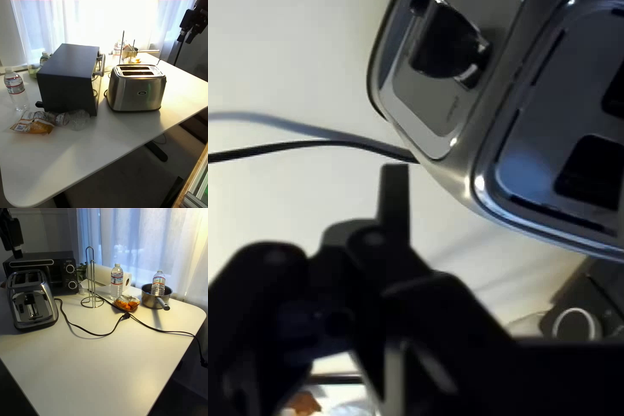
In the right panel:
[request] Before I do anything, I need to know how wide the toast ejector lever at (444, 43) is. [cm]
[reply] 3.7 cm wide.
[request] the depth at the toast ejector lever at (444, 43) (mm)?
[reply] The depth is 322 mm.
